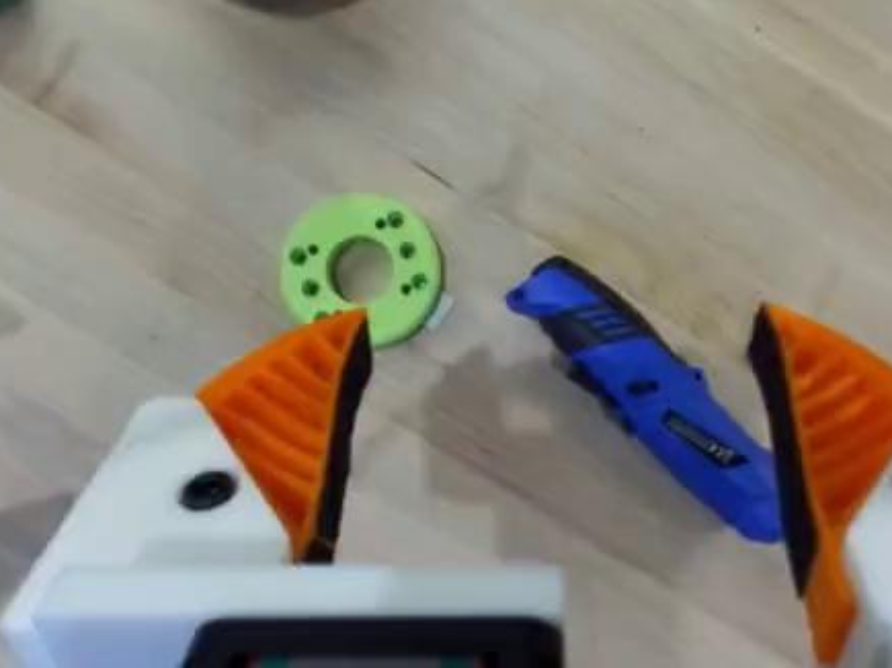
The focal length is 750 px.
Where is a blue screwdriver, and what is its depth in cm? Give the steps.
Location: (653, 406)
Edges: (629, 433), (694, 364)
Size in the image = sqrt((694 - 629)**2 + (433 - 364)**2) = 95 px
Physical size ~ 5.3 cm
Depth = focal length * physical size / size in the image = 750 * 5.3 / 95 = 41.8 cm
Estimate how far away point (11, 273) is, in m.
0.423
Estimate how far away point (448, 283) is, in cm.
44.8
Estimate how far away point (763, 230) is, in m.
0.473
